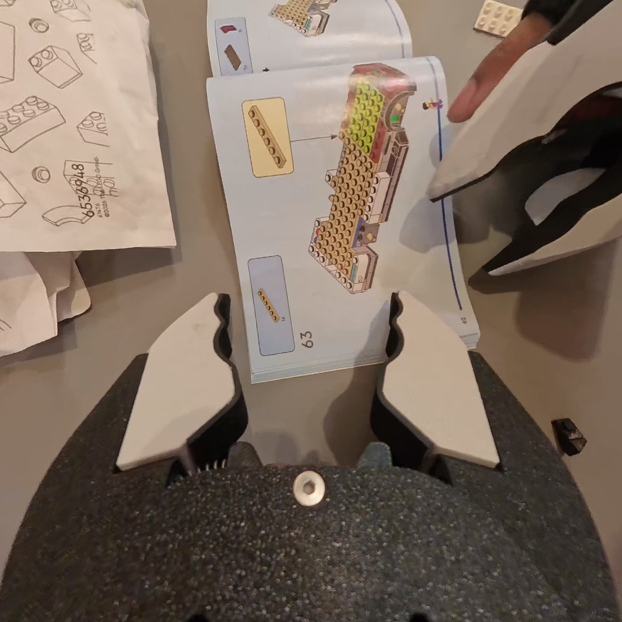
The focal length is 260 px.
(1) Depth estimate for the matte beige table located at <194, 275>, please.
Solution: Around 0.151 metres
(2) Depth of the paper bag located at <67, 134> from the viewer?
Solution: Around 0.122 metres
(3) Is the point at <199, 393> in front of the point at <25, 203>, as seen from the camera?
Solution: Yep
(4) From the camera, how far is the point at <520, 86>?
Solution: Around 0.093 metres
